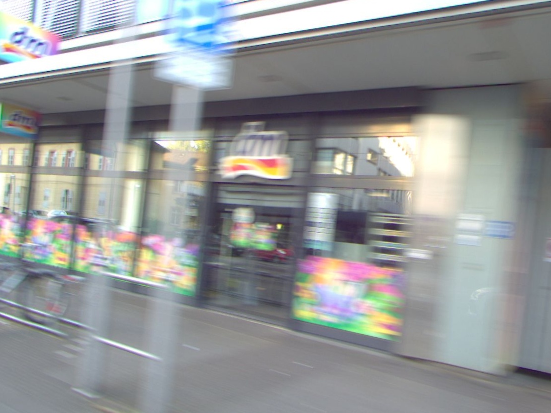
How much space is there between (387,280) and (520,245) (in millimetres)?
1767

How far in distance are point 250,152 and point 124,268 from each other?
3.71 metres

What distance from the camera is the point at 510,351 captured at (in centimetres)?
580

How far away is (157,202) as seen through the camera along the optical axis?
1004 centimetres

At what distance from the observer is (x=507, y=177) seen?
5.57 metres

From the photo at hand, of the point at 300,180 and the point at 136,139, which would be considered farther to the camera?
the point at 136,139

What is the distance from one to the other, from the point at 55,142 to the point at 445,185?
9181 mm

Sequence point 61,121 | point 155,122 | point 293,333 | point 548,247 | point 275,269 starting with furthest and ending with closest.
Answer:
point 275,269
point 61,121
point 155,122
point 293,333
point 548,247

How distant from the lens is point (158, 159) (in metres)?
10.1

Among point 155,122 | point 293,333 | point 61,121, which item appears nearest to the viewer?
point 293,333

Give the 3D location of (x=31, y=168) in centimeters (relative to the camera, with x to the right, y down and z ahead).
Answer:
(-560, -79, 1248)

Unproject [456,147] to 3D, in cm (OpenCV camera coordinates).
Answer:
(227, -71, 600)

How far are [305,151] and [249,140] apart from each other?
1.29 metres

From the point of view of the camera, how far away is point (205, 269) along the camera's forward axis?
8.61 m

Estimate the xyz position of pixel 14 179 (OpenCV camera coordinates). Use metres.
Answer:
(-6.97, -0.65, 14.54)

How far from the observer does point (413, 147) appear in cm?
634

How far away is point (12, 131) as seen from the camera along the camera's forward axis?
1110 cm

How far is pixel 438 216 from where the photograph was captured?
6018mm

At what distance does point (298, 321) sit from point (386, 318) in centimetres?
142

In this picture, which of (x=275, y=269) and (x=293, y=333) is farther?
(x=275, y=269)

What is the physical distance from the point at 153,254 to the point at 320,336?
13.3 ft

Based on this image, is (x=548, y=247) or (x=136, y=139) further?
(x=136, y=139)

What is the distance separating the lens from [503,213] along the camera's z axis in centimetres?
553
